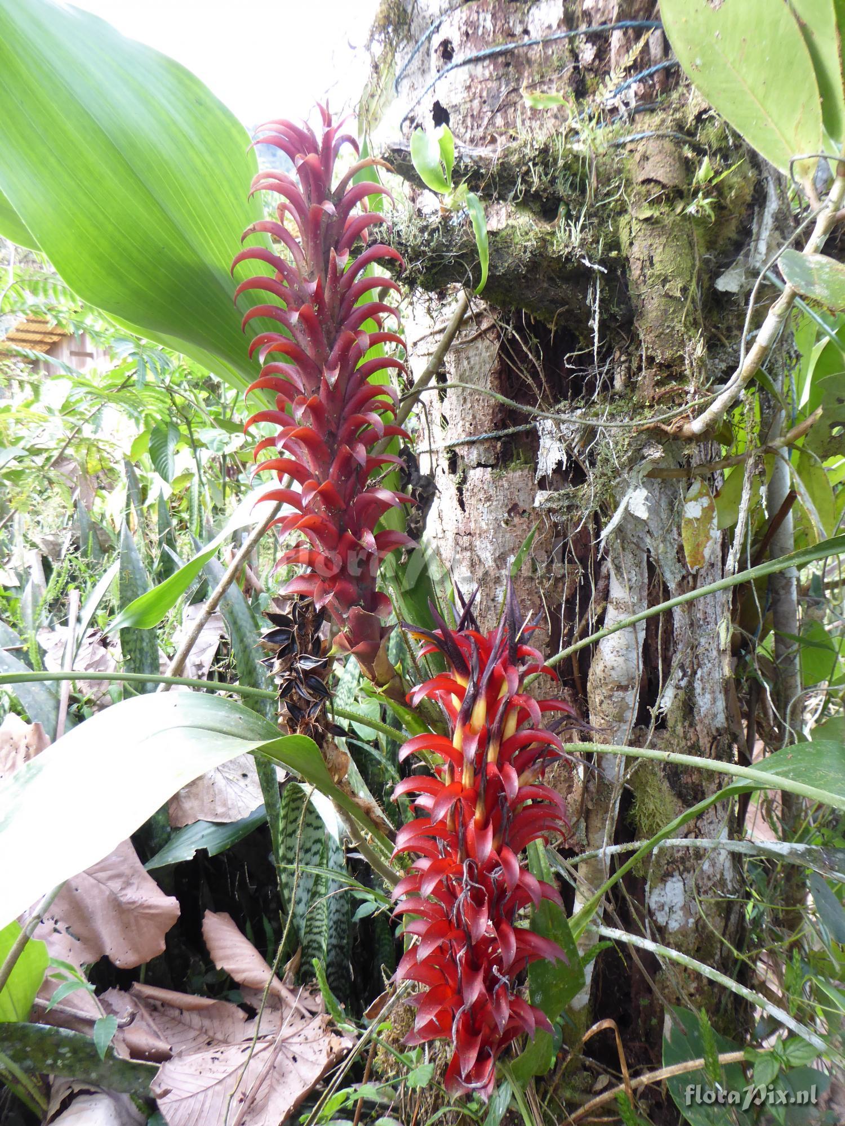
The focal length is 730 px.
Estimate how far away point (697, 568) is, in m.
0.582
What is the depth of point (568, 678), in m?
0.604
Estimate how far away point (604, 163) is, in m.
0.567
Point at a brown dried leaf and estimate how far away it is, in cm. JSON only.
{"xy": [109, 913], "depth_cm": 56.3}
